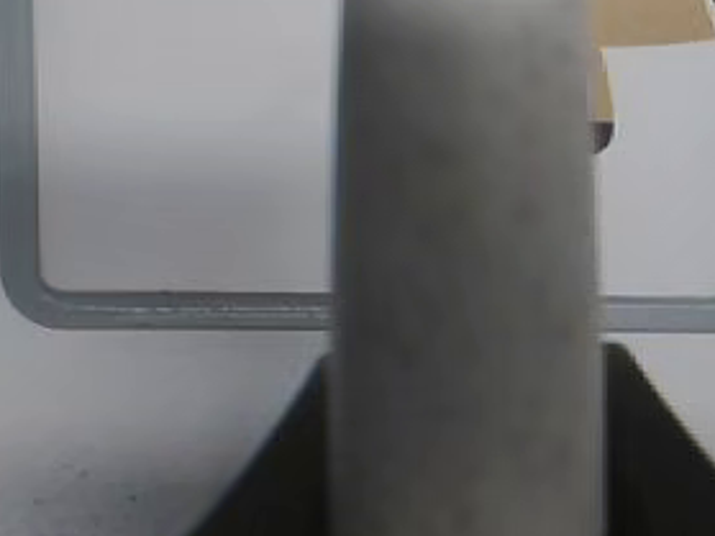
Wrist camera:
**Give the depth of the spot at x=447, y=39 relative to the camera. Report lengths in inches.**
3.1 in.

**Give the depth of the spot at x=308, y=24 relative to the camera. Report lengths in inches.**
9.8 in.

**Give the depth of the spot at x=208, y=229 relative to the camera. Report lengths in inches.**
10.3 in.

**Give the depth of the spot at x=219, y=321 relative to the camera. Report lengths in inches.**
10.5 in.

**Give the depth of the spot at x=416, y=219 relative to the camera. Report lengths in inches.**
3.1 in.

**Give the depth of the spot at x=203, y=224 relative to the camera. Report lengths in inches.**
10.3 in.

